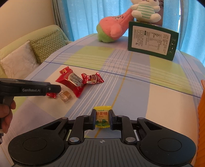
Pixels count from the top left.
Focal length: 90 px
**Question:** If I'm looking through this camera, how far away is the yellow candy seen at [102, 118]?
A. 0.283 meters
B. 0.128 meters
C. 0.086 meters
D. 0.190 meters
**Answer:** B

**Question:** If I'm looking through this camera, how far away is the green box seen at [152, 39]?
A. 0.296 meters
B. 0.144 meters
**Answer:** A

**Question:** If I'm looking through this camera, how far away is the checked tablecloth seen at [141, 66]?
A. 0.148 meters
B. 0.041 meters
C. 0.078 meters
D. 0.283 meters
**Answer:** D

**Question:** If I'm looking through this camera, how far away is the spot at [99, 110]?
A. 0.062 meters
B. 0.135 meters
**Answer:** B

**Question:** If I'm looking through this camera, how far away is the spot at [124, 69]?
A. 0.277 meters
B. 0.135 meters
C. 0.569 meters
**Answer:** A

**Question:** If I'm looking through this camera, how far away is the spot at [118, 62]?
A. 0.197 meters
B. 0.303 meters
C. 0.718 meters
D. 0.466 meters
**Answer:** B

